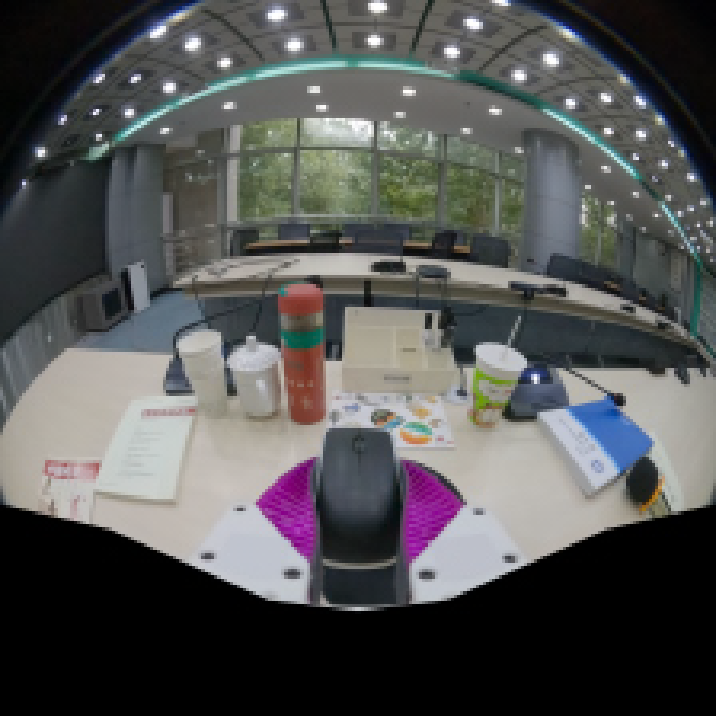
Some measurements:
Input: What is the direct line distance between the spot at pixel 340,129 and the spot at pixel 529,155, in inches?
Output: Around 128.1 in.
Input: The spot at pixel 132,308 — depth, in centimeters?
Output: Close to 308.5 cm.
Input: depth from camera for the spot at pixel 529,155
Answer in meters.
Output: About 2.866 m.
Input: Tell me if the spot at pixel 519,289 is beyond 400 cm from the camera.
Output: No.
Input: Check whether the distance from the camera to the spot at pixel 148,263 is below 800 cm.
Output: Yes.
